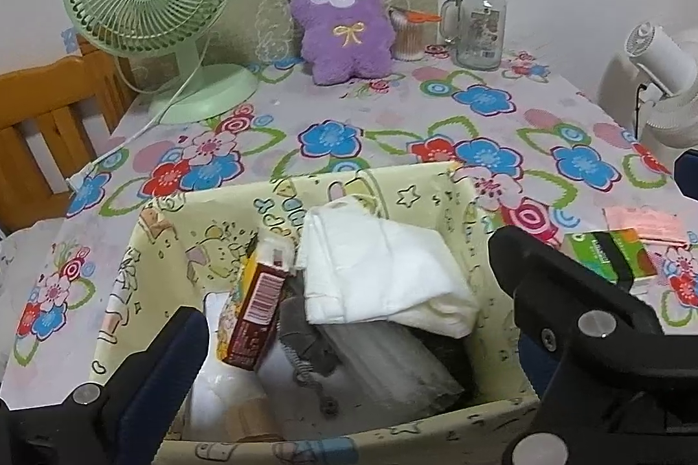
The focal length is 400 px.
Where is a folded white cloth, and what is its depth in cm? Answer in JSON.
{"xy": [382, 272], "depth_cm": 18.2}
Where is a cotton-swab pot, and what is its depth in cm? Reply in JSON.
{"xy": [412, 32], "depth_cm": 58.7}
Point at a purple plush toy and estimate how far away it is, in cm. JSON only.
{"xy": [348, 20], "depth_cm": 52.0}
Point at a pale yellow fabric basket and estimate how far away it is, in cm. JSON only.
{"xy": [330, 449], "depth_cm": 11.3}
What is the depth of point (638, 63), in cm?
62.7
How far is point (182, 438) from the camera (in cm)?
18.8
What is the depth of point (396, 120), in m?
0.47
